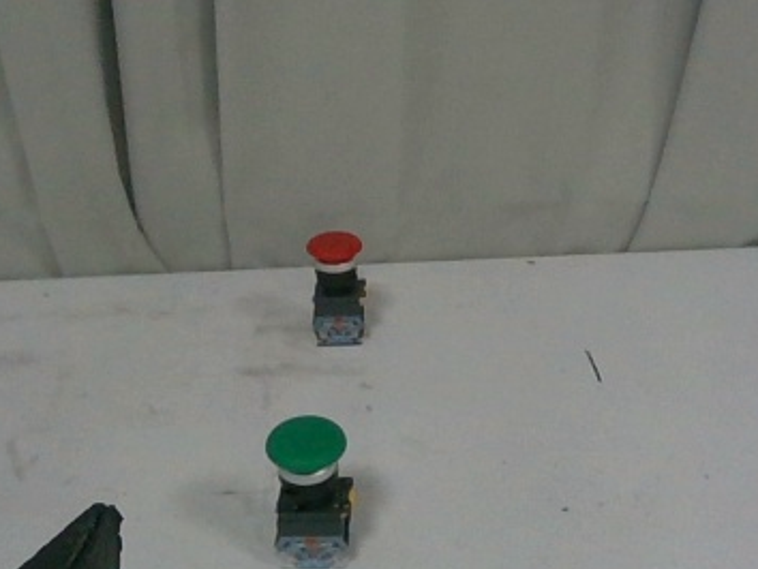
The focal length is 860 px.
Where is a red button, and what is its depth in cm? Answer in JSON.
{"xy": [335, 247], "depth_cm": 58.4}
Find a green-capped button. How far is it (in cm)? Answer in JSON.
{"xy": [307, 443], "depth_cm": 40.1}
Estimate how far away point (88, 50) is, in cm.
58.5
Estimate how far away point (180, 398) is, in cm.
56.4
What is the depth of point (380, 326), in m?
0.635
